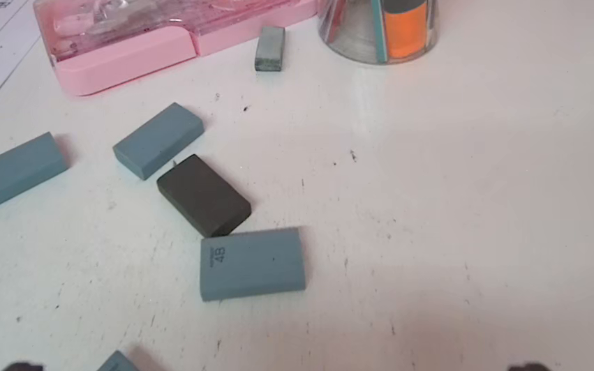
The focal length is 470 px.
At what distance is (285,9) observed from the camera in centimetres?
33.2

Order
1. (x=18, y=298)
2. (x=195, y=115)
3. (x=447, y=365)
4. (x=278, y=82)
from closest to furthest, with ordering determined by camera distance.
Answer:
(x=447, y=365) → (x=18, y=298) → (x=195, y=115) → (x=278, y=82)

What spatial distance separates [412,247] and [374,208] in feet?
0.086

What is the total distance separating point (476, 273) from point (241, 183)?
0.120 metres

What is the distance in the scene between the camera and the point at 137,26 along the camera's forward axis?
0.316m

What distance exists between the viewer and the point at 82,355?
0.646 ft

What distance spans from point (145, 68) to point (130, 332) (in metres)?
0.172

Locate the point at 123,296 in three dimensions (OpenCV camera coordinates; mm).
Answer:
(-77, 44, 213)

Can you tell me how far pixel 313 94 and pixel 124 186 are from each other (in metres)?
0.125

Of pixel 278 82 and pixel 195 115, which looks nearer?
pixel 195 115

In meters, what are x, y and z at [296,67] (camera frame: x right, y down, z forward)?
(-0.001, -0.076, 0.313)

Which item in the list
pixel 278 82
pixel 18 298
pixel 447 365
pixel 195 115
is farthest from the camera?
pixel 278 82

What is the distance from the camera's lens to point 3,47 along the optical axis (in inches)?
13.36

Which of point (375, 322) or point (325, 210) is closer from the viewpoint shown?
point (375, 322)

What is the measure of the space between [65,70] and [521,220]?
274 millimetres

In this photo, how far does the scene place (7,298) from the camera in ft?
0.701

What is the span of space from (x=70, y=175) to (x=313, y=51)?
172 millimetres

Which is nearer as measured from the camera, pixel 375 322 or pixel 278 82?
pixel 375 322

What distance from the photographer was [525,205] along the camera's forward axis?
23.9cm

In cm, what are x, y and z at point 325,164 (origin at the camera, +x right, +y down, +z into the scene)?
(1.5, -1.2, 25.8)

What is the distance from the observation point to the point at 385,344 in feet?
0.648

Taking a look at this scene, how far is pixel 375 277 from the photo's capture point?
216 mm

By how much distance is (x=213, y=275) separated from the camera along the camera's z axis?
210mm
